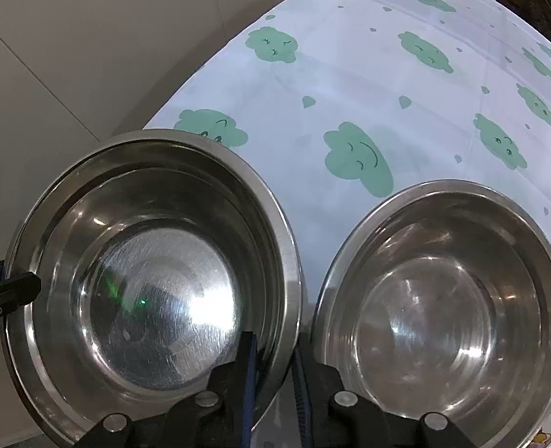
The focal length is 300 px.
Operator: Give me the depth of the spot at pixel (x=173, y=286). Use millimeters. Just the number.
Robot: 176
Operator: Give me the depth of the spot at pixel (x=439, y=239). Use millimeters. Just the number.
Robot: 170
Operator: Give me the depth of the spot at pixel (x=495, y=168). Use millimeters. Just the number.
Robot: 208
